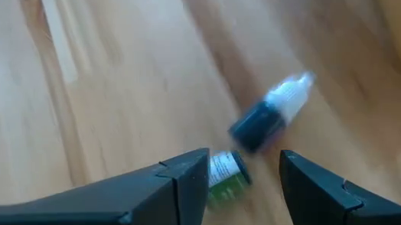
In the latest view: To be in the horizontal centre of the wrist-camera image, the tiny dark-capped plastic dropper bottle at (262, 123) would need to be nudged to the left.
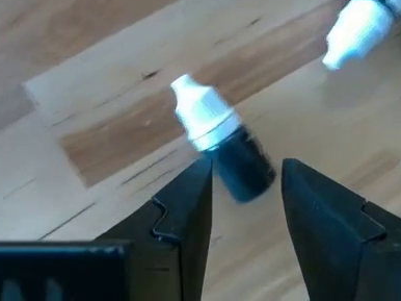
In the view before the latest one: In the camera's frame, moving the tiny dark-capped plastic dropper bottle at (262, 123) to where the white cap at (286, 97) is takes 0.5 inches to the right, 0.5 inches up and 0.2 inches forward.
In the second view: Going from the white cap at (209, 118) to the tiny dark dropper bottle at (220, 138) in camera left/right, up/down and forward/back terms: 0.2 inches to the right, 0.3 inches down and 0.0 inches forward.
